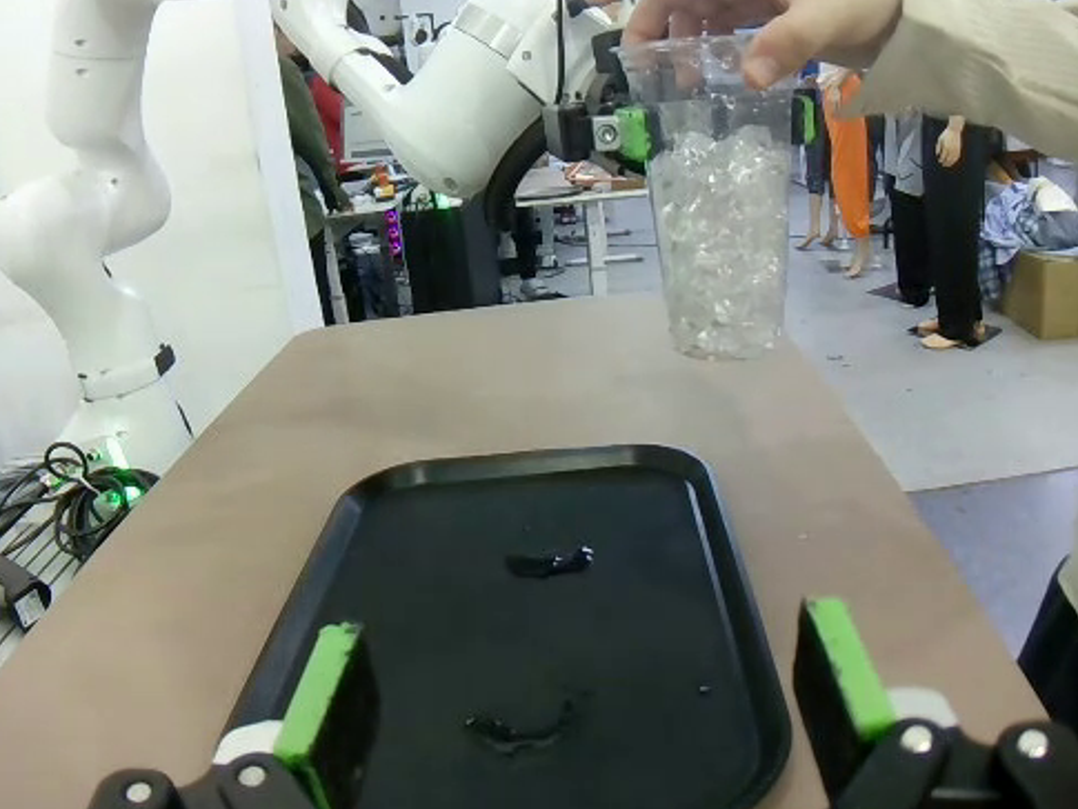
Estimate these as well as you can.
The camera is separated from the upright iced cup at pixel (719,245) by 35.8 centimeters.
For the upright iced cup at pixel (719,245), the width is 6.4 centimeters.
